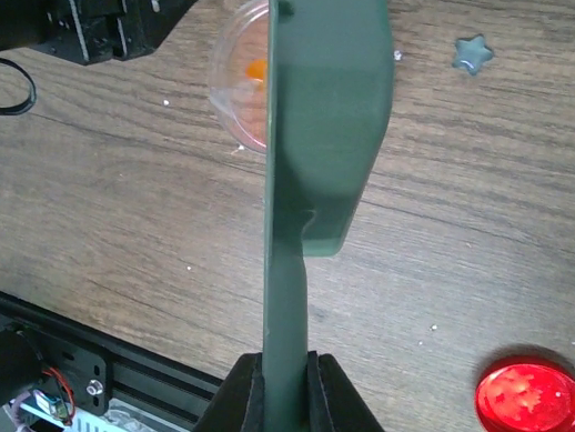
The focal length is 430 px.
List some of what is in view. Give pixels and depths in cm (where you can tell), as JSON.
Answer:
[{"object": "green scoop", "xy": [325, 102], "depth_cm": 8.2}, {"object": "clear jar", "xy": [234, 94]}]

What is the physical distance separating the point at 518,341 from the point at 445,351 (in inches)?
1.80

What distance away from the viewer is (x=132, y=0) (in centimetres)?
19.1

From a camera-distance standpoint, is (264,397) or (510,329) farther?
(510,329)

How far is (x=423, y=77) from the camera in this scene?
26.2cm

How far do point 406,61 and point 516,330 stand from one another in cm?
18.2

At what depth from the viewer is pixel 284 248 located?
0.095 m

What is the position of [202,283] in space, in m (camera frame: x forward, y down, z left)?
(0.347, 0.055, 0.068)

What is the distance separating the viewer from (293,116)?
0.270 ft

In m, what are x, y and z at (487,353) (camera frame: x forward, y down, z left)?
(0.285, 0.091, -0.132)

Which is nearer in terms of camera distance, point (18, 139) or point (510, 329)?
point (510, 329)

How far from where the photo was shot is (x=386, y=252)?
0.293 m

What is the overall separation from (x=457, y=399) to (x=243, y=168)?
0.724ft

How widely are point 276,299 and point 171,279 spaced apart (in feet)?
0.944

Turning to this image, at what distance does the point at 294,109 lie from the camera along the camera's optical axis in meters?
0.082

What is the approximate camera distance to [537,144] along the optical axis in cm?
25.0

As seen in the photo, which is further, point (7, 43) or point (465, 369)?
point (465, 369)

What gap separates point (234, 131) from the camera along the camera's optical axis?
12.20 inches
